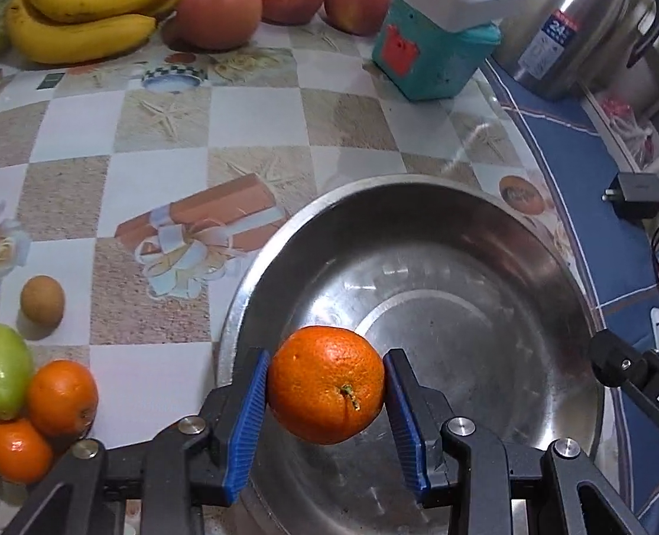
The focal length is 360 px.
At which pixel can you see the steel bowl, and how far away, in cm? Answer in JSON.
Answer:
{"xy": [541, 259], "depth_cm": 21.7}

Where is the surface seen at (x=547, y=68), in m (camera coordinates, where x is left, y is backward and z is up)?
(-0.272, -0.341, 0.244)

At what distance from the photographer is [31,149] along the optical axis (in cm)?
18.3

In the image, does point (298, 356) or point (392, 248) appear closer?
point (298, 356)

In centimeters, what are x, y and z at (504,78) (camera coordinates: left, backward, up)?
(-21.6, -36.4, 22.9)

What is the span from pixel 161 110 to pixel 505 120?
31.7 centimetres

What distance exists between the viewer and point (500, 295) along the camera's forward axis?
0.228 meters

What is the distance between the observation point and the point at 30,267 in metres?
0.159

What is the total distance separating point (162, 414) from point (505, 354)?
0.205 meters

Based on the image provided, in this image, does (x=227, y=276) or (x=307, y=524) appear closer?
(x=307, y=524)

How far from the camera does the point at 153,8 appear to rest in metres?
0.229

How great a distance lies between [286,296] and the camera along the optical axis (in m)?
0.179

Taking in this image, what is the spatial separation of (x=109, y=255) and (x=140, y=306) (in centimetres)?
3.6

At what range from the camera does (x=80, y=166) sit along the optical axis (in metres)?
0.190

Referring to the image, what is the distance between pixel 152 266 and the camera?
181mm

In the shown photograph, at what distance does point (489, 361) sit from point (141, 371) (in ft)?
0.658

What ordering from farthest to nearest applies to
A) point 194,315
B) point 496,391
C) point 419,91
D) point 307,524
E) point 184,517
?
point 419,91, point 496,391, point 194,315, point 307,524, point 184,517

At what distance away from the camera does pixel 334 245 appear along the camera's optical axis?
197mm
